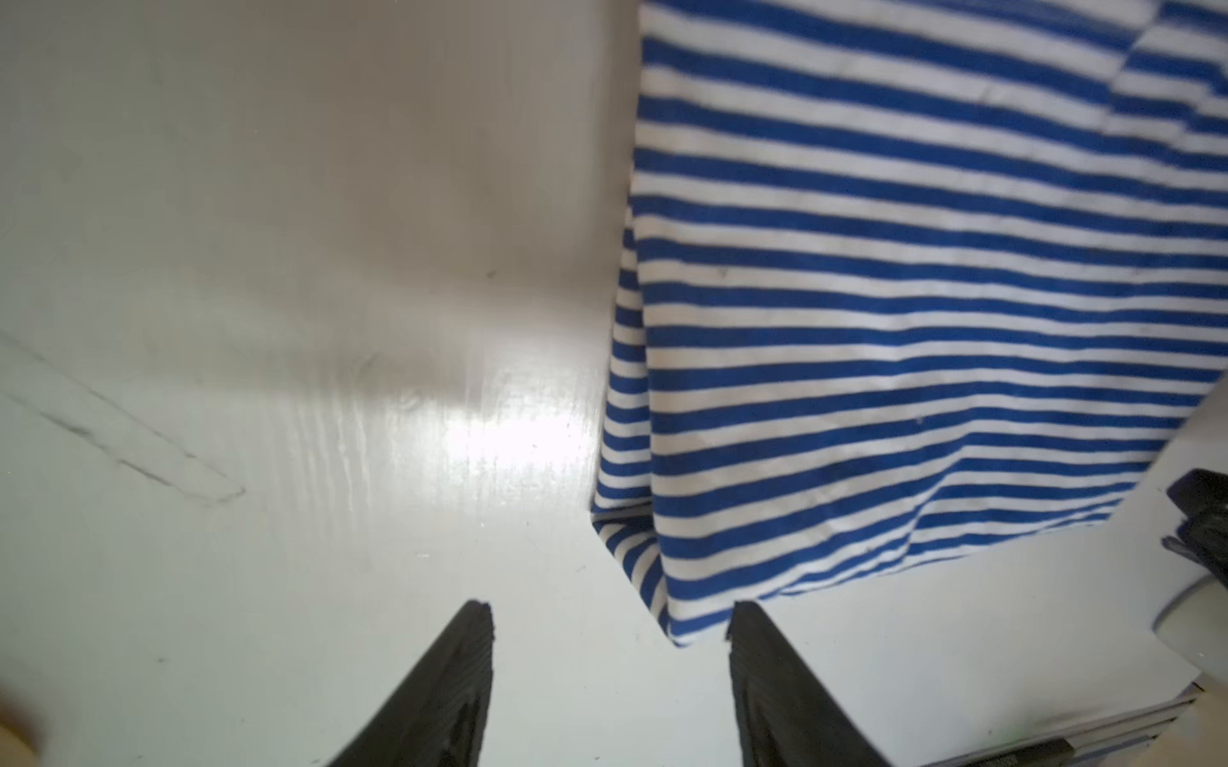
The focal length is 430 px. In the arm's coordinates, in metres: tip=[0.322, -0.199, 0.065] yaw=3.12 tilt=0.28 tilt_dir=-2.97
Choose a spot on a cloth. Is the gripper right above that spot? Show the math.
Cloth: pixel (923, 310)
Spot straight below the gripper: (560, 475)
Offset right in the image ~ 0.105 m
Offset up in the image ~ 0.052 m
Image right, in the arm's axes = (cos(yaw), sin(yaw)) = (cos(3.12), sin(3.12)) = (-1.000, 0.022)
Image up, in the arm's axes = (-sin(yaw), cos(yaw)) = (-0.022, -1.000)
Move = offset right * image right + offset up * image up = 0.105 * (-1.000, 0.022) + 0.052 * (-0.022, -1.000) = (-0.106, -0.050) m
Target = tip + move = (0.322, -0.199) + (-0.106, -0.050) = (0.216, -0.249) m
Distance to move = sqrt((-0.106)**2 + (-0.050)**2) = 0.117 m
Lined up (within 0.02 m)? 0.117 >= 0.02, so no
